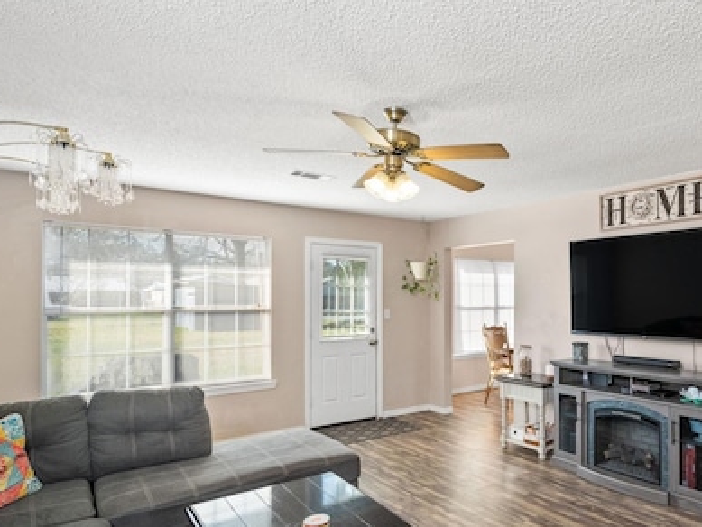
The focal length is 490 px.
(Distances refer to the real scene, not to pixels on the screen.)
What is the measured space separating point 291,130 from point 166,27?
1.10 meters

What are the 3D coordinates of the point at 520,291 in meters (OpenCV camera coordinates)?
(1.80, 0.30, 4.97)

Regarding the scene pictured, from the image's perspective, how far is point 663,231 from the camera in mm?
3611

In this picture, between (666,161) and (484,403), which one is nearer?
(666,161)

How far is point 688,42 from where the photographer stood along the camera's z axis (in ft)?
6.04

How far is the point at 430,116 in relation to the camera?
109 inches

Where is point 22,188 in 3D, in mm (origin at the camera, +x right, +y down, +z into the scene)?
(-2549, -559, 4533)

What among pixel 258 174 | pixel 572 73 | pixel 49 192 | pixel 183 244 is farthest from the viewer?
pixel 183 244

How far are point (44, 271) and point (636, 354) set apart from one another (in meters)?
4.97

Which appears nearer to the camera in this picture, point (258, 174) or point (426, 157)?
point (426, 157)

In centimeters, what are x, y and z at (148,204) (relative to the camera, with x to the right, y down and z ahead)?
(-177, -50, 494)

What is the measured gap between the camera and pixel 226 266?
5.29 metres

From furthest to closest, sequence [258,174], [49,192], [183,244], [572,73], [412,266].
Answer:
1. [412,266]
2. [183,244]
3. [258,174]
4. [49,192]
5. [572,73]

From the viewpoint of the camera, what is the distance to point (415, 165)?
2656mm

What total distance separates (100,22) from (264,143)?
139 cm

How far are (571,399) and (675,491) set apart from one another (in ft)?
3.55

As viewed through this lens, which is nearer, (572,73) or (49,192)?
(572,73)

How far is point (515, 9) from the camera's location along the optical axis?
5.76ft

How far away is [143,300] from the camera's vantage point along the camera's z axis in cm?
489

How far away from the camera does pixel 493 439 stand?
15.9 feet

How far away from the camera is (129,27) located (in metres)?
2.12

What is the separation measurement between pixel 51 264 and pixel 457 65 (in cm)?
385

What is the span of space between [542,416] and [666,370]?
1153 mm
